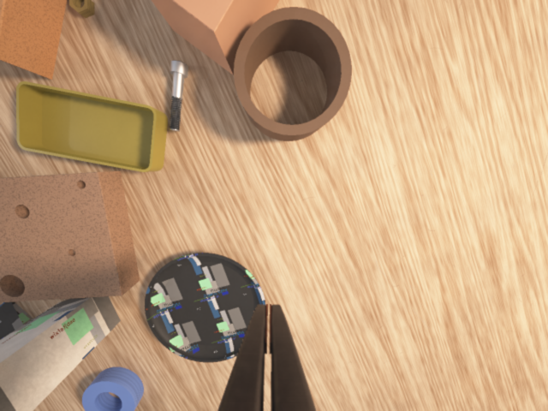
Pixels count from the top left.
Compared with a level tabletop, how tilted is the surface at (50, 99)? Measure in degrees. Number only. 0
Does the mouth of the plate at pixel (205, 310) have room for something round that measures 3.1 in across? Yes
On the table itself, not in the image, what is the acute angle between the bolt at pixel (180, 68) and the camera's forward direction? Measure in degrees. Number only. 10
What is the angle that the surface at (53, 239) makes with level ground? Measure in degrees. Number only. 0
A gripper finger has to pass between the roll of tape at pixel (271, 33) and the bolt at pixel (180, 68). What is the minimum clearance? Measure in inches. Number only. 2.0
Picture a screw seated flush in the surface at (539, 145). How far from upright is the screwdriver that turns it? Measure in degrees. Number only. 0
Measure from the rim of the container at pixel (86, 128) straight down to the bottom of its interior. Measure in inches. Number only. 0.8
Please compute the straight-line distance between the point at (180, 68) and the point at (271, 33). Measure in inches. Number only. 3.5
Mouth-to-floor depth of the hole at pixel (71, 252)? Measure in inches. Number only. 0.2
